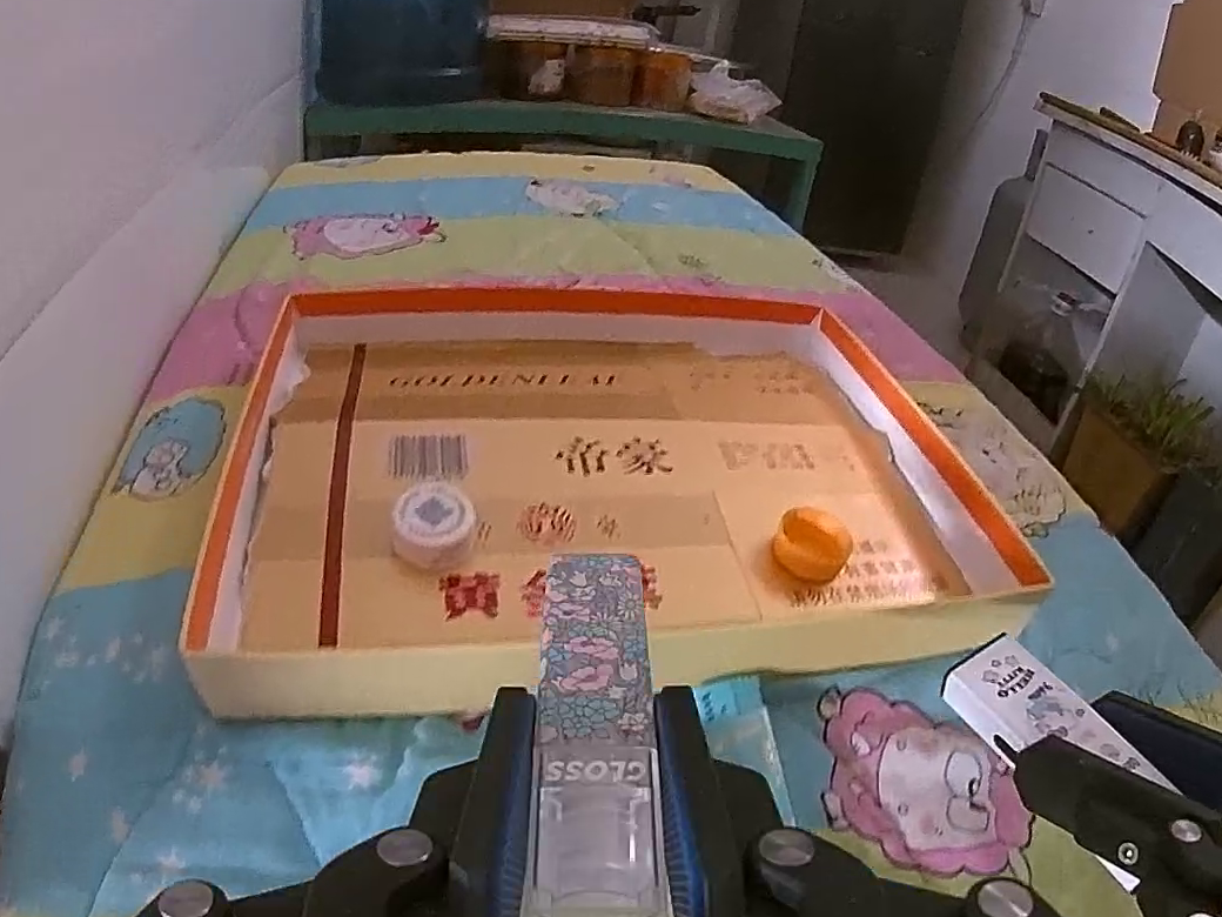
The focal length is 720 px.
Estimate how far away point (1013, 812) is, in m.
0.197
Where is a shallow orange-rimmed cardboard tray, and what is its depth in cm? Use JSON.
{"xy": [937, 436], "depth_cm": 30.6}
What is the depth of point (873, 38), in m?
1.655
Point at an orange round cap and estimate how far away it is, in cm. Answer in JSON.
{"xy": [810, 544], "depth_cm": 27.4}
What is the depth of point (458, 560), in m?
0.247
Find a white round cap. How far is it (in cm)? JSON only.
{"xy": [434, 527], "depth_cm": 24.2}
